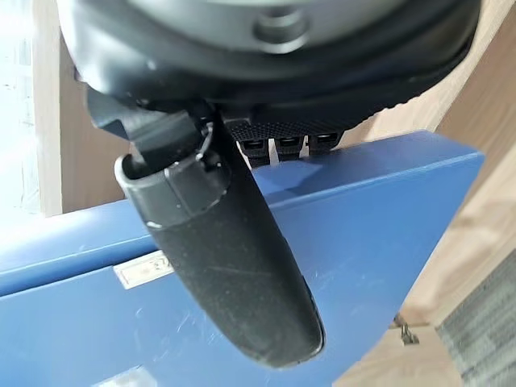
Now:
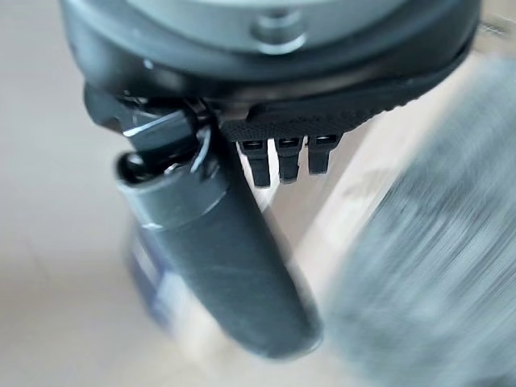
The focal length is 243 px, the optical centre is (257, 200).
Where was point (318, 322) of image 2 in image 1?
moved
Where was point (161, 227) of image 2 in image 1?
on the gripper
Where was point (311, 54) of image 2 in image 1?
on the gripper
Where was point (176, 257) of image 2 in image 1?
on the gripper
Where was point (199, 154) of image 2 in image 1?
moved
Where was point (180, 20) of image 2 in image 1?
on the gripper
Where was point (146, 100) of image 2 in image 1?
on the gripper
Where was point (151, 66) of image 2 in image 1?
on the gripper
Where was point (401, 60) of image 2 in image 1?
on the gripper
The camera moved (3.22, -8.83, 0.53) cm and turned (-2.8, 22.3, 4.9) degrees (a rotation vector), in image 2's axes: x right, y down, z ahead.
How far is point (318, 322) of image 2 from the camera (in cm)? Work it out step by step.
Same point in image 1: it moved, so can't triangulate
Depth ≈ 13.0 cm
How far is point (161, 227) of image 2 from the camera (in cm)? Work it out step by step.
Same point in image 1: it moves with the camera, so can't triangulate
Depth ≈ 7.4 cm
